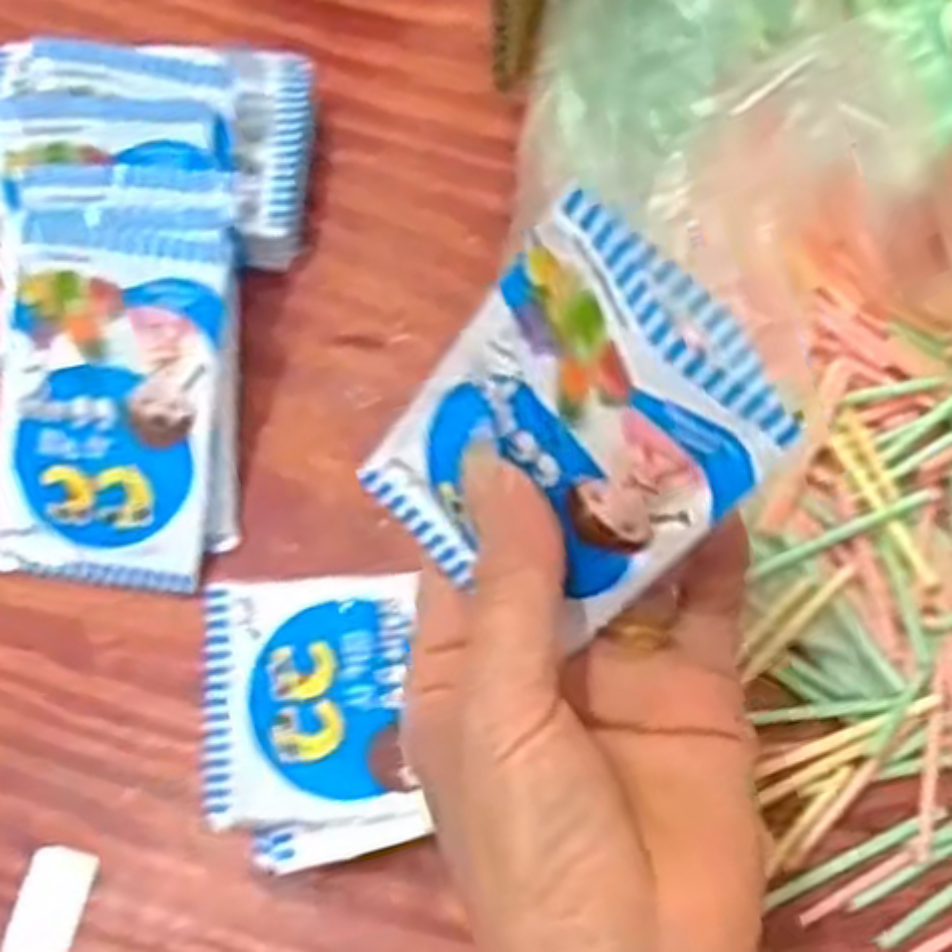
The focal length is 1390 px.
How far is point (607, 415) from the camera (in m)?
0.285
